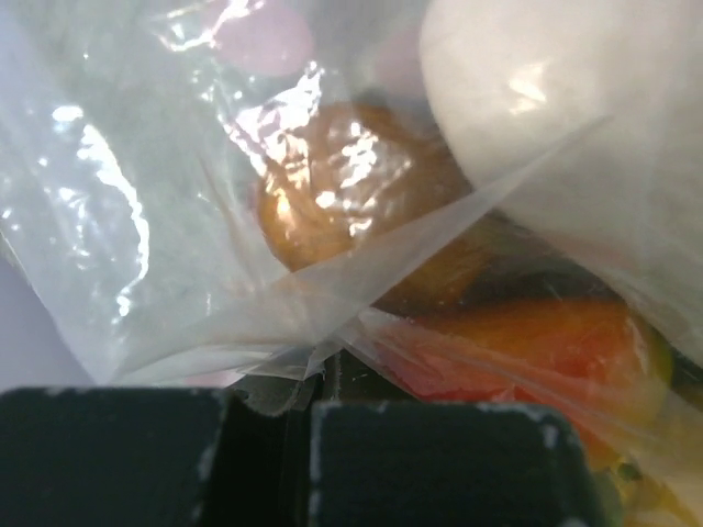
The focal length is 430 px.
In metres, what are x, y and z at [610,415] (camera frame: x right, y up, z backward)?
(0.070, -0.040, -0.115)

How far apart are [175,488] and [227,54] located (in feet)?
0.505

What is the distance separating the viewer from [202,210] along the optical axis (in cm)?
20.1

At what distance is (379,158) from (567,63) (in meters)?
0.054

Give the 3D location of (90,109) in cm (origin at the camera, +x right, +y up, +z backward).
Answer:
(-12.0, 7.2, -19.6)

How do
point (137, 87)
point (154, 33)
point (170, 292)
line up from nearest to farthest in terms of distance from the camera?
point (154, 33)
point (137, 87)
point (170, 292)

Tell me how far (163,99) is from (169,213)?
57mm

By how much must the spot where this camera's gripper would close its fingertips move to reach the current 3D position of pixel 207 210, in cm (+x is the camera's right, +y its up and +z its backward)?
(-6.0, 4.4, -5.0)

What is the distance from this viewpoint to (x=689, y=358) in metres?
0.123

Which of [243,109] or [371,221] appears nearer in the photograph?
[371,221]

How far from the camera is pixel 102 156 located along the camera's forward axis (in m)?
0.212

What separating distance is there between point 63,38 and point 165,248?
10.1 centimetres

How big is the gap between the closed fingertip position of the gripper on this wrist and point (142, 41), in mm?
127

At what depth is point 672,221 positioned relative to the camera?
10.9 cm

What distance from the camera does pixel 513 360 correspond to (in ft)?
0.387

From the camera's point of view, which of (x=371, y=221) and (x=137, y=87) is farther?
(x=137, y=87)

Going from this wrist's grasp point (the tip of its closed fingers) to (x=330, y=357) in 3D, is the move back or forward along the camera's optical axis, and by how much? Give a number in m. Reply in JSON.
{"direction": "back", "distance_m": 0.051}

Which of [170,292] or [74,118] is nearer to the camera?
[74,118]

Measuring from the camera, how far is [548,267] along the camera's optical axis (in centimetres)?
13.1

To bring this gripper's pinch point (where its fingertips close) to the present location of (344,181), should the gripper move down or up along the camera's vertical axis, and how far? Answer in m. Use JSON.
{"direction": "up", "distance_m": 0.044}

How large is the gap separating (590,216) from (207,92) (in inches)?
5.52

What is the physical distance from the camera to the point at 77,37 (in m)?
0.169

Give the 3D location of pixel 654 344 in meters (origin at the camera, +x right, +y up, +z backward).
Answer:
(0.086, -0.022, -0.121)

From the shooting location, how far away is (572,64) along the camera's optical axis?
101 millimetres

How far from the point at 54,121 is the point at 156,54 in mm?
85

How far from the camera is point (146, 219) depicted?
0.222 meters

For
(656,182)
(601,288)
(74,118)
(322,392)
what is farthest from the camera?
(74,118)
